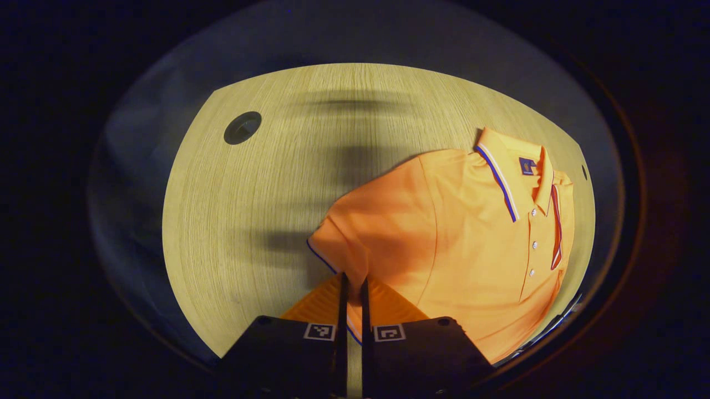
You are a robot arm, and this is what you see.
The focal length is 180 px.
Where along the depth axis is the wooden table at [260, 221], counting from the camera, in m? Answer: roughly 0.149 m
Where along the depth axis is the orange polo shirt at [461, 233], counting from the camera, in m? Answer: roughly 0.144 m
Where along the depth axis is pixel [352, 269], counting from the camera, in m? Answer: roughly 0.134 m
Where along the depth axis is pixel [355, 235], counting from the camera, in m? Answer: roughly 0.144 m
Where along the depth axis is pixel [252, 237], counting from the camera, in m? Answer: roughly 0.147 m
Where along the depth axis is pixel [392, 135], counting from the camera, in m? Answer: roughly 0.165 m
